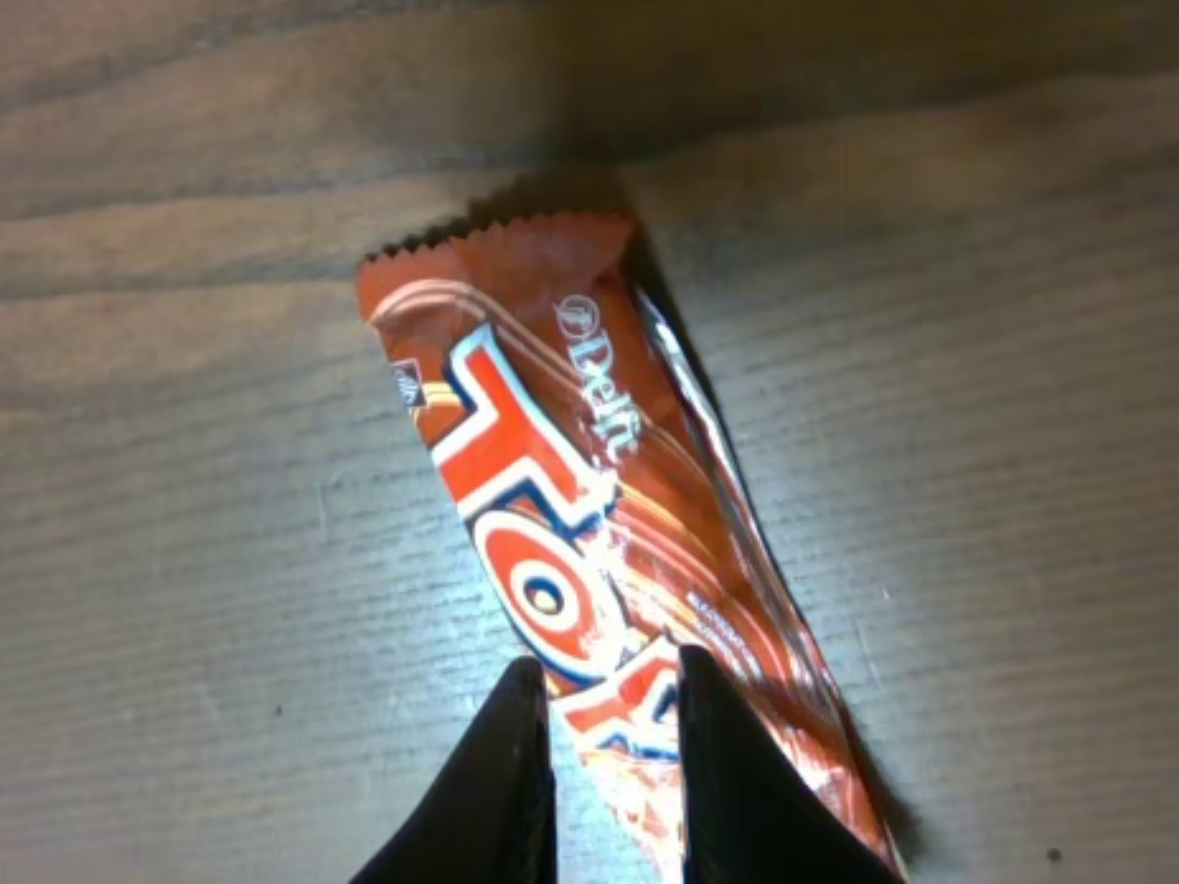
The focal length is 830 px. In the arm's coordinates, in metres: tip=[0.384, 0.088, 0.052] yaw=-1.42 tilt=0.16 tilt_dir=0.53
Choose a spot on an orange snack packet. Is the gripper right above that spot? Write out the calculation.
Orange snack packet: at (550, 387)
Where the gripper would land: (606, 564)
Offset right in the image ≈ -0.009 m
Offset up in the image ≈ 0.029 m
Image right, in the arm's axes = (cos(yaw), sin(yaw)) = (cos(-1.42), sin(-1.42)) = (0.150, -0.989)
Image up, in the arm's axes = (-sin(yaw), cos(yaw)) = (0.989, 0.150)
Move = offset right · image right + offset up · image up = -0.009 · (0.150, -0.989) + 0.029 · (0.989, 0.150) = (0.027, 0.013) m
Goal = tip + move = (0.384, 0.088) + (0.027, 0.013) = (0.411, 0.101) m
Distance to move = √(0.027² + 0.013²) = 0.030 m
Lined up (within 0.02 m)? 0.030 ≥ 0.02, so no
